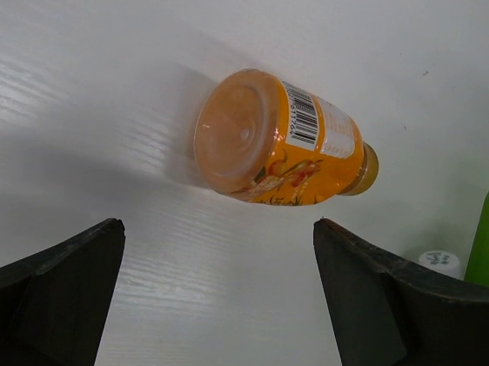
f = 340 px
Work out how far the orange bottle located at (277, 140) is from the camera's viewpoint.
About 144 millimetres.
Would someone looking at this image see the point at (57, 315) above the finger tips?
No.
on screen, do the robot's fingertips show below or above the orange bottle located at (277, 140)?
Below.
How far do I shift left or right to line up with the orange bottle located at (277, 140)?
Right by 25 millimetres.
